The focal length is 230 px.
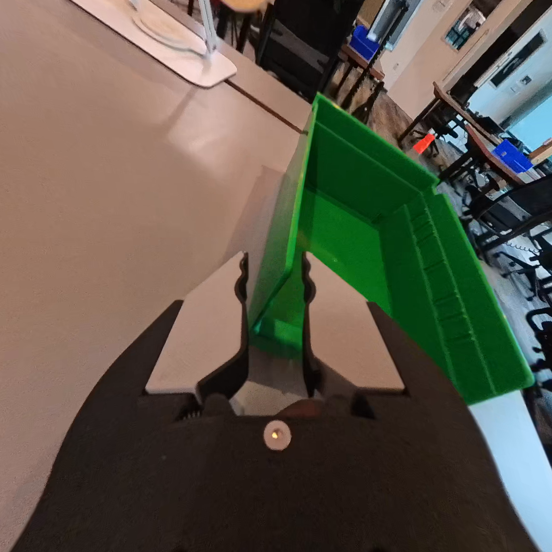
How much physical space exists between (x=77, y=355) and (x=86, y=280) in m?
0.05

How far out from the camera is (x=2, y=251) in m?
0.15

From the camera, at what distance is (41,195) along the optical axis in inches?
7.03

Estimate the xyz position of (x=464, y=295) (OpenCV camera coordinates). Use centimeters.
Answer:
(18.9, 1.9, 23.2)

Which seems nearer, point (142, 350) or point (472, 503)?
point (472, 503)

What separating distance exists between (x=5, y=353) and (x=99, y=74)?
32.1 cm

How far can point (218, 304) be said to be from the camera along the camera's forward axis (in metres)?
0.09

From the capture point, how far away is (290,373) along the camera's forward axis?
0.20 meters

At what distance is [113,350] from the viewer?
0.15 metres

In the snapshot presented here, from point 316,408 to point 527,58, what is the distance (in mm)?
7696

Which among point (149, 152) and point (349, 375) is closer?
point (349, 375)

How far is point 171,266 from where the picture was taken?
0.20m

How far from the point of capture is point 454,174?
3.89m

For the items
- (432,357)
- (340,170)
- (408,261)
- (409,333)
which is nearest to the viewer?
(432,357)

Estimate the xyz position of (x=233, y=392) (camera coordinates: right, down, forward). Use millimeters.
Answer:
(-14, 38, 75)

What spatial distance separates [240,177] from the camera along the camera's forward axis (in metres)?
0.30

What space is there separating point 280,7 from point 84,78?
1.77 m
